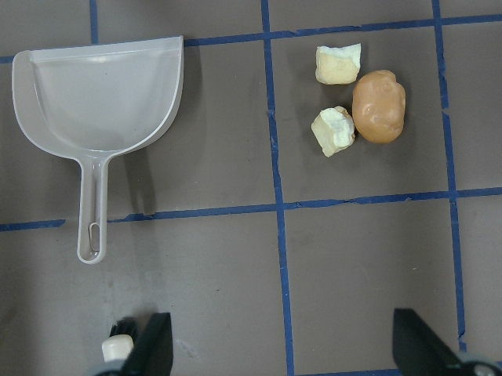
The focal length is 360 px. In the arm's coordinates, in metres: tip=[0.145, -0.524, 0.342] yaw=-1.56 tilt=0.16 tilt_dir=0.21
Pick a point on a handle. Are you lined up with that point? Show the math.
Handle: at (91, 247)
Spot straight below the gripper: (271, 246)
Offset right in the image ≈ -0.214 m
Offset up in the image ≈ 0.009 m
Image right, in the arm's axes = (cos(yaw), sin(yaw)) = (cos(-1.56), sin(-1.56)) = (0.011, -1.000)
Image up, in the arm's axes = (-sin(yaw), cos(yaw)) = (1.000, 0.011)
Move = offset right × image right + offset up × image up = -0.214 × (0.011, -1.000) + 0.009 × (1.000, 0.011) = (0.007, 0.214) m
New position = tip + move = (0.145, -0.524) + (0.007, 0.214) = (0.152, -0.310) m
Length of the move = √(0.007² + 0.214²) = 0.214 m
Lined up (within 0.02 m)? 0.214 ≥ 0.02, so no
